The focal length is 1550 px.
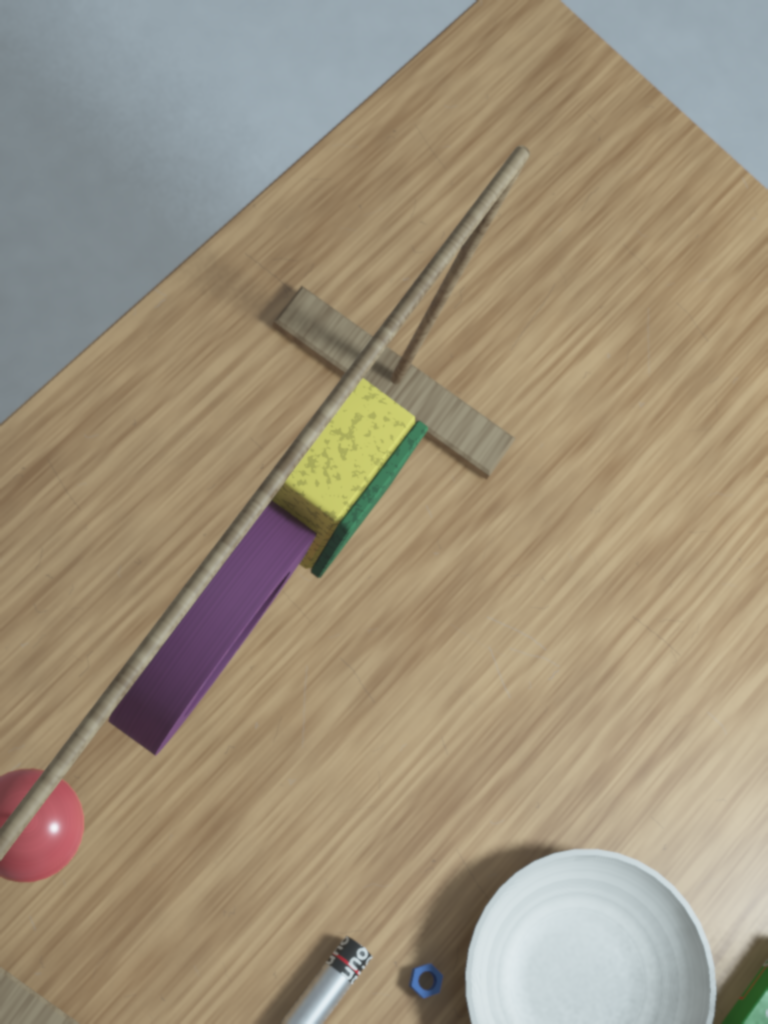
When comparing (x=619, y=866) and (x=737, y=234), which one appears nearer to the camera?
(x=619, y=866)

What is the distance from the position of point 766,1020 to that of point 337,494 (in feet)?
1.421

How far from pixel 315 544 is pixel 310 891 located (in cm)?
27.2

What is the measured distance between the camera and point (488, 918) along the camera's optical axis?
846mm

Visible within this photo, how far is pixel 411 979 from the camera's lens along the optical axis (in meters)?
0.851

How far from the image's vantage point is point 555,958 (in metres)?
0.869

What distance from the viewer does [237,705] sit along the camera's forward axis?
87.8 centimetres

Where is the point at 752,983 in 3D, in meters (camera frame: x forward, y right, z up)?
(0.886, 0.210, -0.269)

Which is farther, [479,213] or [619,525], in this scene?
[619,525]

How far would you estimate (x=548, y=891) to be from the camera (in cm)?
87.2

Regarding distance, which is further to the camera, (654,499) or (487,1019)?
(654,499)

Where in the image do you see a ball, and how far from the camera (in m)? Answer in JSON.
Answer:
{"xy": [43, 830], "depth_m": 0.573}

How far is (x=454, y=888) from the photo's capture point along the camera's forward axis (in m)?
0.873

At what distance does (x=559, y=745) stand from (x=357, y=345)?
26.7cm

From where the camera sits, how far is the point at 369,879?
0.866 m

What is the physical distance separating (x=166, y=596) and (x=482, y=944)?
262 millimetres

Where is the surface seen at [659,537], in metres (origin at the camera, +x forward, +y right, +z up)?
(0.954, 0.169, -0.016)

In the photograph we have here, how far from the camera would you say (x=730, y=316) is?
39.60 inches
